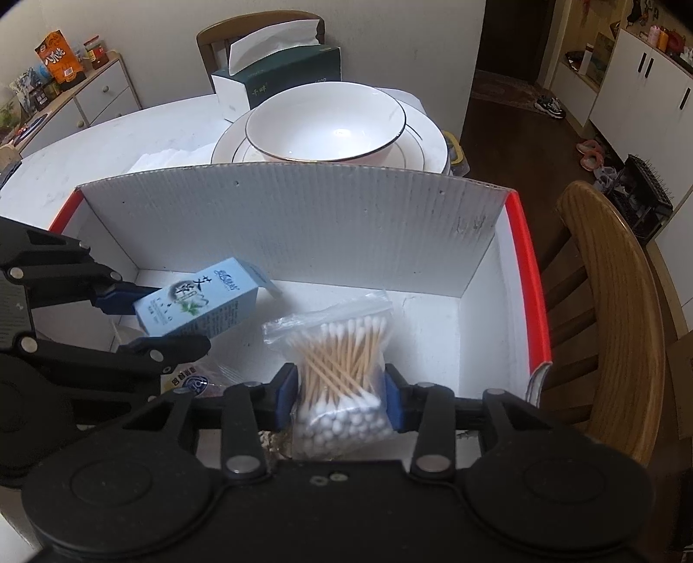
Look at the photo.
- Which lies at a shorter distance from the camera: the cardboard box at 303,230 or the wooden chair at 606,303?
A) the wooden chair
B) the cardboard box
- B
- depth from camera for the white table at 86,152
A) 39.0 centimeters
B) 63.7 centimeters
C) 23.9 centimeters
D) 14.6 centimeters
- A
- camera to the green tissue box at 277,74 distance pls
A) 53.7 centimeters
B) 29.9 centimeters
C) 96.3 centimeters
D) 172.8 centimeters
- B
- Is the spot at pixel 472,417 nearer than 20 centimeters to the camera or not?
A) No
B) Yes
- B
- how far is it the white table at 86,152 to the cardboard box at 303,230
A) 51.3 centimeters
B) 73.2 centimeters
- A
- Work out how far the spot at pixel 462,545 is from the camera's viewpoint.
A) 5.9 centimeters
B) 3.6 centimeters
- B
